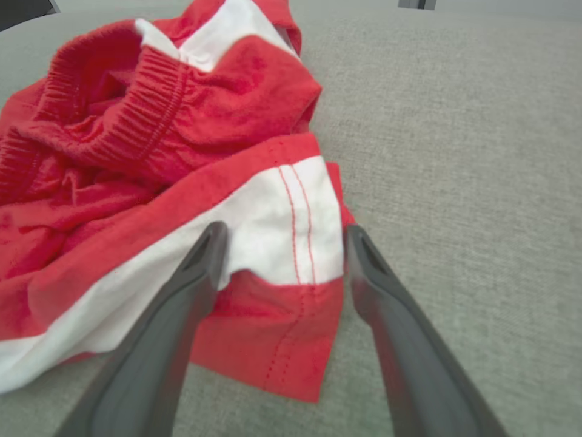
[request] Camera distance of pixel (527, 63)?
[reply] I'd say 0.195 meters.
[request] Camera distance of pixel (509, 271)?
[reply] I'd say 0.109 meters.
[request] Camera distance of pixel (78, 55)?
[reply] I'd say 0.139 meters.
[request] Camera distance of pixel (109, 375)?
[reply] I'd say 0.056 meters.
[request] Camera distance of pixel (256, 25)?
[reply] I'd say 0.119 meters.
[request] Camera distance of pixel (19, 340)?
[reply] I'd say 0.105 meters.
